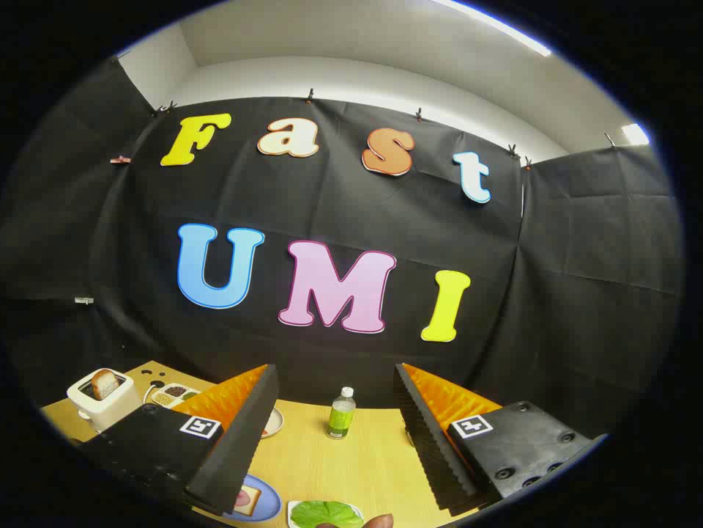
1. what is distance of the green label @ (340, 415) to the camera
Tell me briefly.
The distance between the lens and the green label @ (340, 415) is 480 millimetres.
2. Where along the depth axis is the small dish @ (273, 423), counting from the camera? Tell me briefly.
Looking through the camera, the small dish @ (273, 423) is about 512 millimetres away.
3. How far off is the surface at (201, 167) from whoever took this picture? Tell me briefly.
Looking through the camera, the surface at (201, 167) is about 741 millimetres away.
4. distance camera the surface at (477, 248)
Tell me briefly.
The z-distance from the camera to the surface at (477, 248) is 860 millimetres.
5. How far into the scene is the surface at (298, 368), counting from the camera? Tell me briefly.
Measured from the camera, the surface at (298, 368) is 734 millimetres away.
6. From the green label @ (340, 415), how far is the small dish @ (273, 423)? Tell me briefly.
From the green label @ (340, 415) to the small dish @ (273, 423) it is 220 millimetres.
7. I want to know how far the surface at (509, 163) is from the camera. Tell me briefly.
Along the camera's viewing axis, the surface at (509, 163) is 927 millimetres out.
